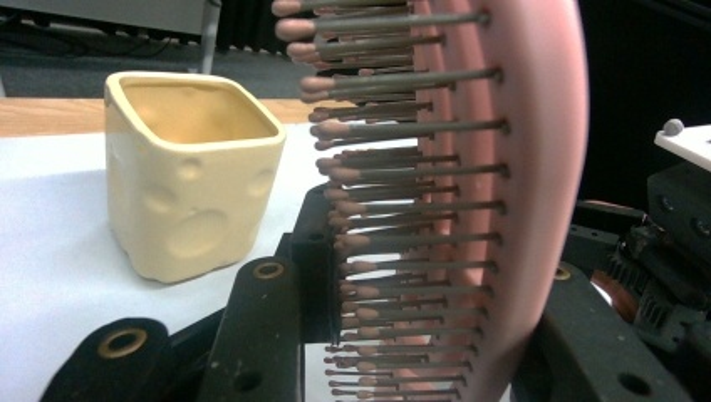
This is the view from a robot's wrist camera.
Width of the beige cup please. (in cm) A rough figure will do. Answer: 10 centimetres.
